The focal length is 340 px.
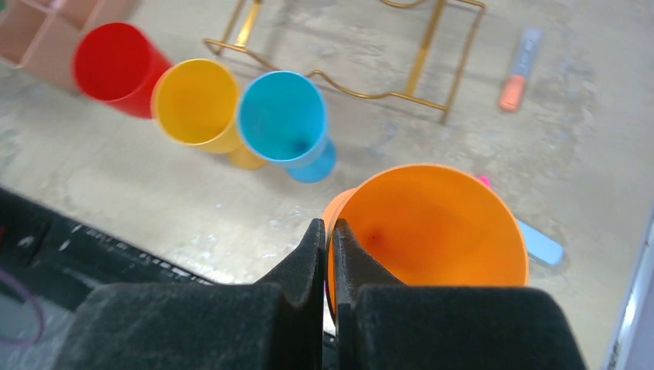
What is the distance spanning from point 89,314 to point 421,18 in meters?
0.529

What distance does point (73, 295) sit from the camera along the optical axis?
45.8 centimetres

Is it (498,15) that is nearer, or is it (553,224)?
(553,224)

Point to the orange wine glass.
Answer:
(432, 223)

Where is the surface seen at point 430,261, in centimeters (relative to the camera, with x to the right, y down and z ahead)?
(5.0, 3.7, 17.3)

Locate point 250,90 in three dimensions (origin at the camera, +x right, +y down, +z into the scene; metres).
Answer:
(-0.075, -0.091, 0.303)

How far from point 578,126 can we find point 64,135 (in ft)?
2.390

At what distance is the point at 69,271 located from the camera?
46.4 cm

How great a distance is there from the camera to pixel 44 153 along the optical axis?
49.4cm

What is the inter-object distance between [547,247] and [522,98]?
0.200 m

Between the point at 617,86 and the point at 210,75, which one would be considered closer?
the point at 210,75

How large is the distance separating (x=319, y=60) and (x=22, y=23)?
40.0cm

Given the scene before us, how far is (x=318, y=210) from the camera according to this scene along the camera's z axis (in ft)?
1.483

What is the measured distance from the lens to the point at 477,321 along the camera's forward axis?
0.104 feet

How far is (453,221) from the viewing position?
0.160 meters

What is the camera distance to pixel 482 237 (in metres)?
0.150

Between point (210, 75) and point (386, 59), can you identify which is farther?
point (386, 59)

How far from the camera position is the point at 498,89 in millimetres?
451
